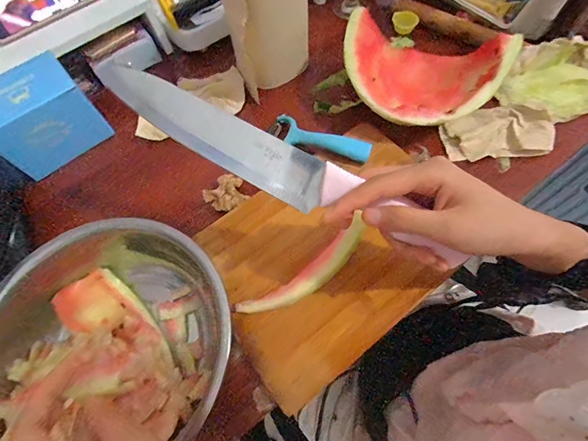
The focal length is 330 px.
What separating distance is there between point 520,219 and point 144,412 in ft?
1.027

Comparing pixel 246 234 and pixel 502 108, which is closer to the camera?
pixel 246 234

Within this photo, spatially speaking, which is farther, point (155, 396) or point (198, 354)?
point (198, 354)

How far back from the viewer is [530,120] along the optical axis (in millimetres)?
402

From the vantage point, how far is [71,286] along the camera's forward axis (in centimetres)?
33.3

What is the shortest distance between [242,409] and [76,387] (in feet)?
0.458

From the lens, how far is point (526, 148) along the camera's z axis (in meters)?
0.401

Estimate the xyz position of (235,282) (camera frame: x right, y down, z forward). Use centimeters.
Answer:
(-6.1, 6.5, 34.6)

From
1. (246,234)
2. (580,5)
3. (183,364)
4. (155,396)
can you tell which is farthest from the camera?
(580,5)

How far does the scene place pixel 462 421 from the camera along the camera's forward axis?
0.288 metres

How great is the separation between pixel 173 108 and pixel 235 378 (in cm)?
24.3

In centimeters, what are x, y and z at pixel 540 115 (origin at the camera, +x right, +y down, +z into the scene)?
(29.8, -12.8, 39.8)

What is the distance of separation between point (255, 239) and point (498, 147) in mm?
320

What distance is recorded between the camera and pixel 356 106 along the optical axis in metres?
0.446

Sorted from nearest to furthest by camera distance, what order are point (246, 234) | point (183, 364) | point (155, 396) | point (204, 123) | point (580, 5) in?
point (204, 123)
point (155, 396)
point (183, 364)
point (246, 234)
point (580, 5)

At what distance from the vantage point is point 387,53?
1.417 ft

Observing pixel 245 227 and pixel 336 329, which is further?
pixel 245 227

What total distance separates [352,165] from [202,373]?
0.903ft

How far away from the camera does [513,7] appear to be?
0.480m

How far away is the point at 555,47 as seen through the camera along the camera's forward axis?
16.95 inches

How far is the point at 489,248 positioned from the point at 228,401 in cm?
24.9

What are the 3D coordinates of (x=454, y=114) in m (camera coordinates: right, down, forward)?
(0.186, -0.123, 0.381)

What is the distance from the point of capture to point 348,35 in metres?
0.396
